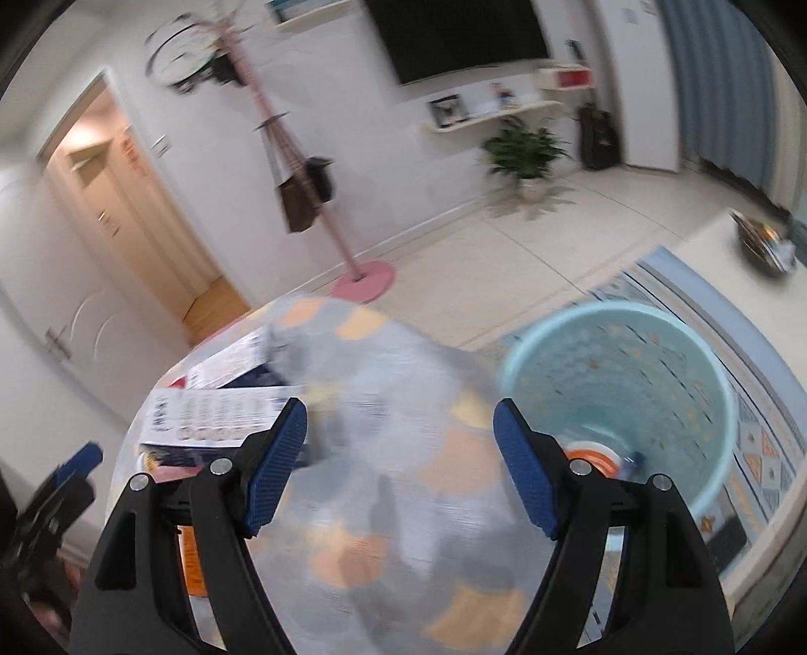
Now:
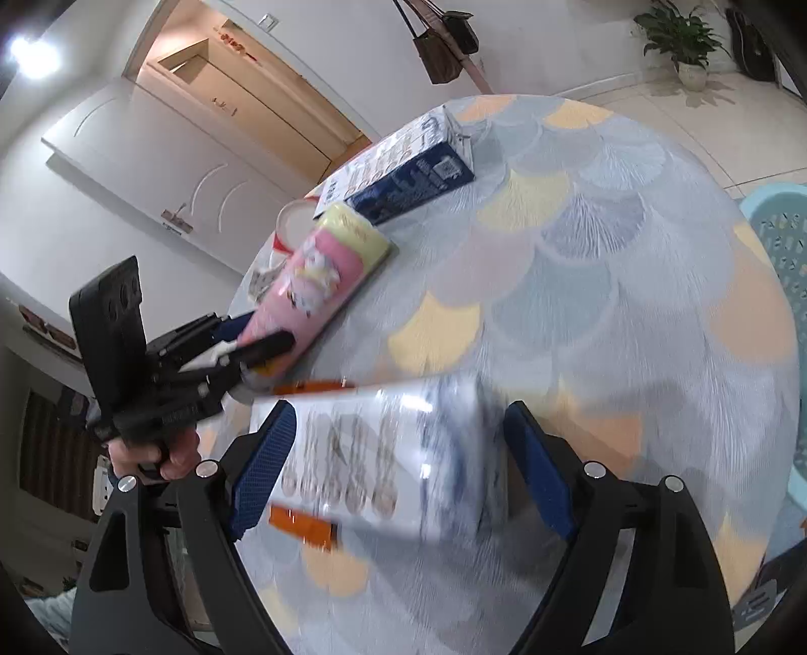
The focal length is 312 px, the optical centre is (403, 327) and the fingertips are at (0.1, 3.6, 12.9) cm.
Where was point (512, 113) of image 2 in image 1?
[318, 321]
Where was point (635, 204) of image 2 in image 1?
[383, 404]
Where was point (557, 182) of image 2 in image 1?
[335, 391]
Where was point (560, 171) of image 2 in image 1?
[338, 380]
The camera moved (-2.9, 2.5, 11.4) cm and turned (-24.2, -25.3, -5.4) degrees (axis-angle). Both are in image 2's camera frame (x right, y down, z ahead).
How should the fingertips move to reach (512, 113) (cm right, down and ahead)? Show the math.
In image 1: (318, 321)
Lens distortion: too large to triangulate
Depth ≈ 19.9 cm
Right of the camera ≈ 8.9 cm
Down from the camera ≈ -17.6 cm
From the fingertips = (right, down, depth) − fingertips = (8.9, -17.6, 19.9) − (0.1, 3.6, 12.9) = (8.8, -21.2, 7.0) cm
Between the fingers? no
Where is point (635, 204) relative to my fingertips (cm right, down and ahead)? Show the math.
In image 1: (383, 404)
Lens distortion: too large to triangulate
Depth ≈ 11.6 cm
Right of the camera ≈ 11.8 cm
Down from the camera ≈ -6.3 cm
From the fingertips = (right, down, depth) − fingertips = (11.8, -6.3, 11.6) − (0.1, 3.6, 12.9) = (11.7, -9.9, -1.3) cm
Between the fingers? no
